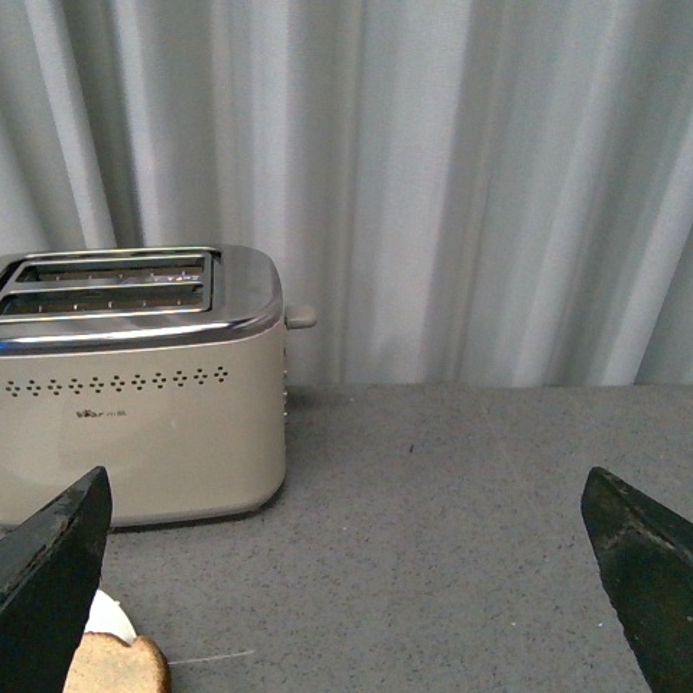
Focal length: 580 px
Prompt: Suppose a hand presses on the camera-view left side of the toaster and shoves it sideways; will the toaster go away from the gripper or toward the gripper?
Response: Toward the gripper

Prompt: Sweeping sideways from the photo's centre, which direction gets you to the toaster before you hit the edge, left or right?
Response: Left

